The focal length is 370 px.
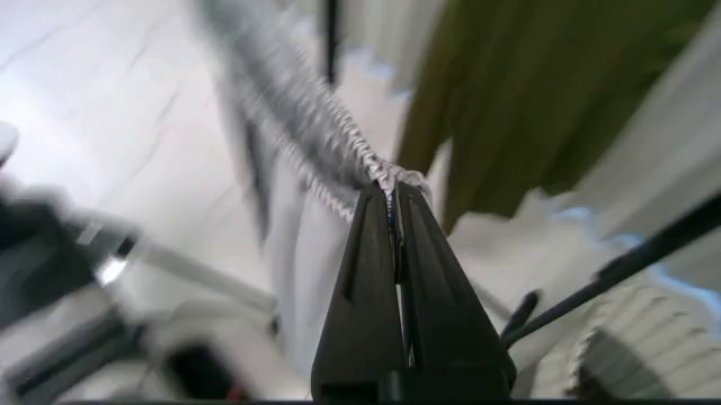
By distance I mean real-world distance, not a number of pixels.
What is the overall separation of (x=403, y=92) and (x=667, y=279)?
1.20 m

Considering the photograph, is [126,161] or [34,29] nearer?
[126,161]

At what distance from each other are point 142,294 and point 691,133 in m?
1.55

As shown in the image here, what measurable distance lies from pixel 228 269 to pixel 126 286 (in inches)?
11.21

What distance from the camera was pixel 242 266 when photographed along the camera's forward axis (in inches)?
43.91

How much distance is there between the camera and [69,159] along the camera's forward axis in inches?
51.28

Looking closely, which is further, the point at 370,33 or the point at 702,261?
the point at 370,33

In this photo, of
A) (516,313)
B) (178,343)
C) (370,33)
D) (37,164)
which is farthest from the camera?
(370,33)

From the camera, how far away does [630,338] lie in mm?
745

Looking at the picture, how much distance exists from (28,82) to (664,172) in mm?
2343

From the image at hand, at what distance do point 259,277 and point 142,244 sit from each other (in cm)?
38.8

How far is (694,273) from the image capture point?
3.790 ft

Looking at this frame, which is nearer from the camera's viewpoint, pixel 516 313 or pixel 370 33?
pixel 516 313

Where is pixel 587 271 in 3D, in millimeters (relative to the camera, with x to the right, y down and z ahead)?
(756, 226, 1192)

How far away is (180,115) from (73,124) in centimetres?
39.4

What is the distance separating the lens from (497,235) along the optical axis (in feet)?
4.09

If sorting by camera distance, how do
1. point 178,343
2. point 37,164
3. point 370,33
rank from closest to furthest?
point 178,343 → point 37,164 → point 370,33

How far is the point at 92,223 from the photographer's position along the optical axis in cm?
115.6

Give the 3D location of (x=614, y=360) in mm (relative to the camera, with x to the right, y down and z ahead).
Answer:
(560, 344, 787)

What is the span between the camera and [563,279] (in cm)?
116.6

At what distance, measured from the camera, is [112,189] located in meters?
1.24

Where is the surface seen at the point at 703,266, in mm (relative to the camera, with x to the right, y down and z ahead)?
(1074, 196, 1121)

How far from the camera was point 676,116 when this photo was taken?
0.94 metres
